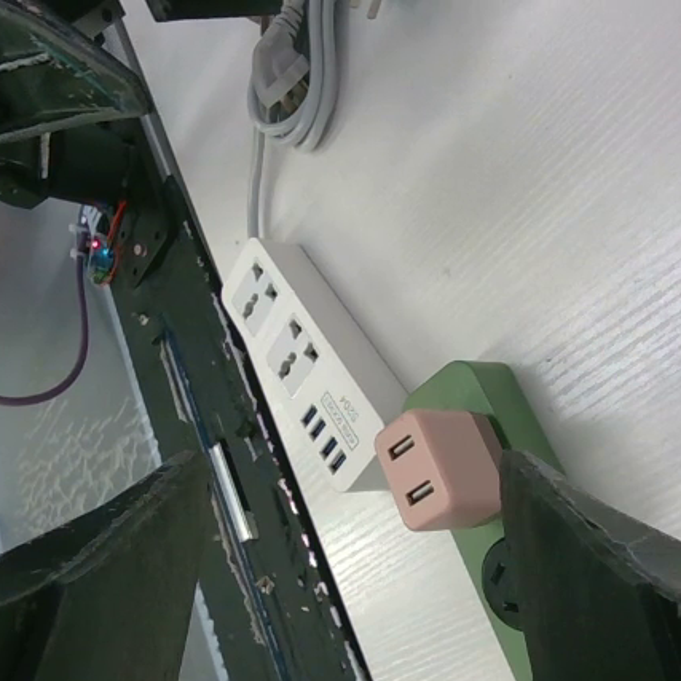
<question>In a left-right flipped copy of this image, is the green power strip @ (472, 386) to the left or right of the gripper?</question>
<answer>Left.</answer>
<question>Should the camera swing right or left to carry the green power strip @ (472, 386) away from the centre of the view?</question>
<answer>Left.</answer>
